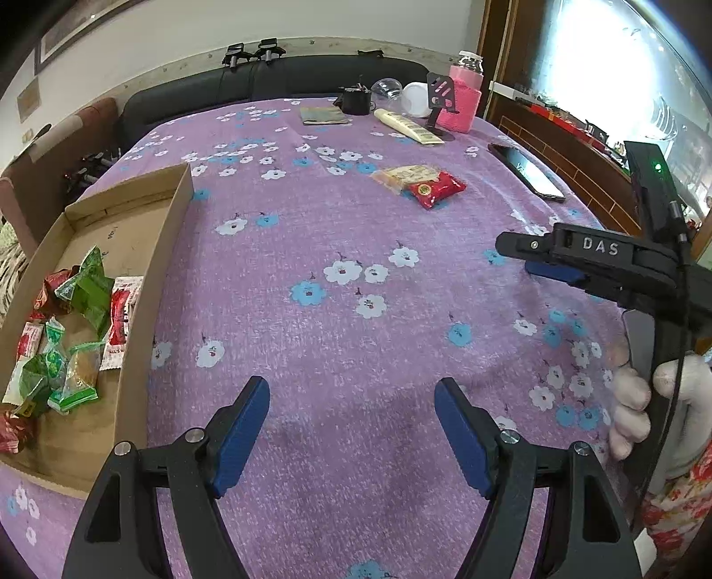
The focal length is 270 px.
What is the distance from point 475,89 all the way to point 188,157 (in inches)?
20.76

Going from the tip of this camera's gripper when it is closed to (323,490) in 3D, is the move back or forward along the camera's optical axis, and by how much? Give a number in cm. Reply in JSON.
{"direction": "back", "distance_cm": 2.1}

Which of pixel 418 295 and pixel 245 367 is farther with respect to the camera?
pixel 418 295

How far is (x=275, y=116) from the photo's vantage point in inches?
16.99

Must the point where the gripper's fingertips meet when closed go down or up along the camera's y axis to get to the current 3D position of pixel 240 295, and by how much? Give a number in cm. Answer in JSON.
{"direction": "up", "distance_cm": 4.3}

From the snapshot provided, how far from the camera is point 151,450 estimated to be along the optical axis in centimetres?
6.2

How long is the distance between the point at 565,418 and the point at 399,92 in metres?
0.60

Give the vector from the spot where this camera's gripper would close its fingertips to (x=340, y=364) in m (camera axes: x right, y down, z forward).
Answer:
(-0.006, -0.003, 0.022)

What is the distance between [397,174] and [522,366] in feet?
0.74

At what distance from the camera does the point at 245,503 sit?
3.94 inches

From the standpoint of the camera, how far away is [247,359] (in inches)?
5.85

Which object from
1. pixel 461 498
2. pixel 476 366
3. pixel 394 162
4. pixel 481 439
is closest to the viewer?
pixel 481 439

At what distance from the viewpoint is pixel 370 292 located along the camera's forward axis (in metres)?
0.18

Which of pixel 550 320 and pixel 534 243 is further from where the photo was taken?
pixel 550 320

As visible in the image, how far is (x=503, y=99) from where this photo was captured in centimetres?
90.6

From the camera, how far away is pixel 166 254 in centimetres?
17.3

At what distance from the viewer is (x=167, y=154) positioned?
1.068ft

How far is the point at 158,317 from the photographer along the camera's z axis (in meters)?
0.16

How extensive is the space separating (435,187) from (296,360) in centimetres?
22.4

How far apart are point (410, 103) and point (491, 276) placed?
461 mm

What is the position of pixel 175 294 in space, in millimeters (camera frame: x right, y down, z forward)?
(-129, -9, 170)

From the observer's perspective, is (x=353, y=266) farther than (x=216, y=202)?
No

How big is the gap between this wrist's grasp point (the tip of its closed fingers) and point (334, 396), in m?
0.02

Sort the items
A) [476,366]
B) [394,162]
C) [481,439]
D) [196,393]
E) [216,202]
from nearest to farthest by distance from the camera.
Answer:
[481,439], [196,393], [476,366], [216,202], [394,162]

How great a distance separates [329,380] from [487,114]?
164.8 centimetres

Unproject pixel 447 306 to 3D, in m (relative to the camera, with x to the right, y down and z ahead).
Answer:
(0.066, 0.000, 0.183)

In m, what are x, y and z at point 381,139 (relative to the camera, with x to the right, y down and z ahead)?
(0.046, -0.261, 0.367)
